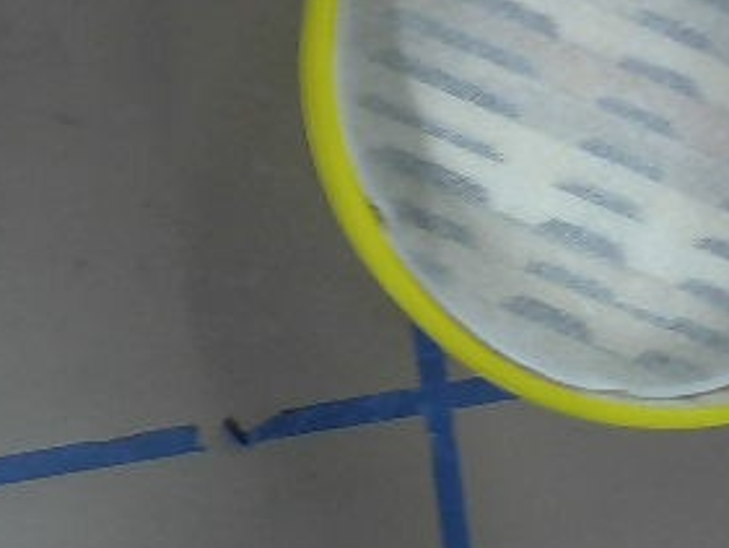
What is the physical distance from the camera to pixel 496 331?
395 mm

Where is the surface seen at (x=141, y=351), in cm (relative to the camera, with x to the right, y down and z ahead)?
(-7.7, 2.7, 40.9)

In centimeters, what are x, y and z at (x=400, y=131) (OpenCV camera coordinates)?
(1.1, -4.6, 38.8)

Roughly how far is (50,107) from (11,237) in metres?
0.04

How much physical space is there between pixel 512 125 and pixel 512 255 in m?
0.04

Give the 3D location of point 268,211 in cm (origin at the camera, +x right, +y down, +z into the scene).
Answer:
(-3.3, -2.1, 40.8)

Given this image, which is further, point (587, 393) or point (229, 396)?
point (229, 396)

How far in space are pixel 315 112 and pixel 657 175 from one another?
4.66 inches

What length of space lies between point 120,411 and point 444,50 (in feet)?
0.54

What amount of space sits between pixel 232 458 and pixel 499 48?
0.542 feet

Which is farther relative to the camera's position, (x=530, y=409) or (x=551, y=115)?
(x=530, y=409)

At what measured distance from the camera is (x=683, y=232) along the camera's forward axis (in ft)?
1.31

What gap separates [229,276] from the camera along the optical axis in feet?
1.34

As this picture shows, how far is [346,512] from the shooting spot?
0.42m

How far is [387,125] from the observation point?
387 millimetres

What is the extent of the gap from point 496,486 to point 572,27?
0.16 meters

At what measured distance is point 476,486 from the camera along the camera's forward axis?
1.393ft

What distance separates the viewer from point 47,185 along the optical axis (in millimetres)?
400

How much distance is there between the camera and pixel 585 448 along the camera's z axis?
42.7 centimetres

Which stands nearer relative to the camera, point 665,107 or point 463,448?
point 665,107

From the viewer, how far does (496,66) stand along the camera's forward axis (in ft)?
1.28
